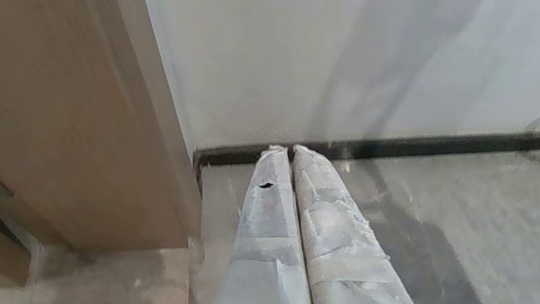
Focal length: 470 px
Of point <102, 146> and the black baseboard located at <435, 144>, the one nearer the lens is point <102, 146>.
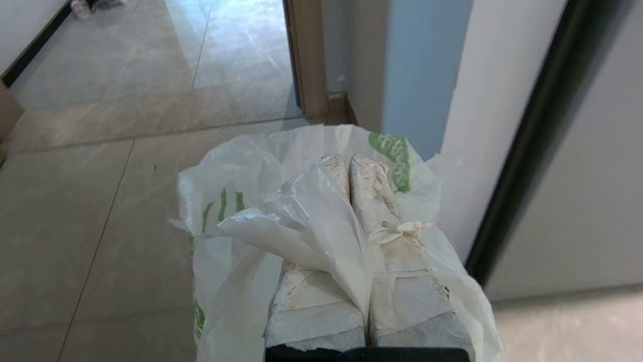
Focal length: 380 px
Of the hallway located at <171, 52> and point <486, 268>, the one nearer the lens is point <486, 268>.
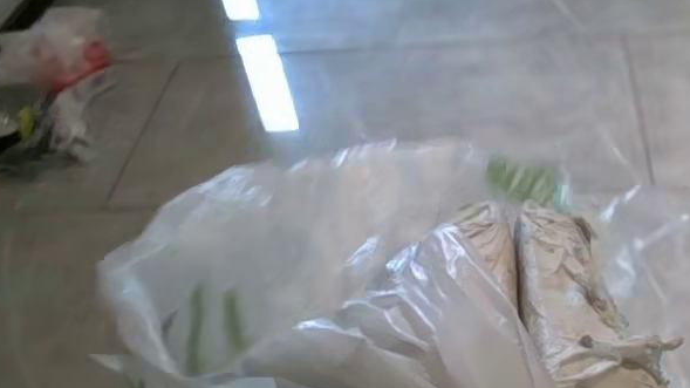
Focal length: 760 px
Of the trash bag located at <278, 283> and point <418, 46>, the one nearer the lens is the trash bag located at <278, 283>.
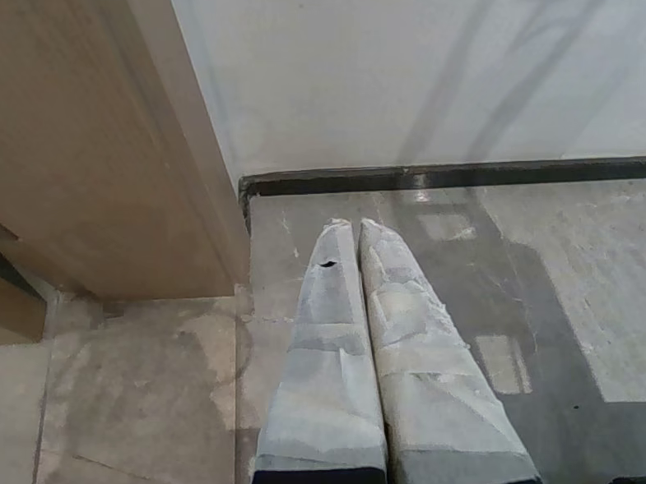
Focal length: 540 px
Of point <613, 1> and point <225, 428>, the one nearer the lens is point <613, 1>.
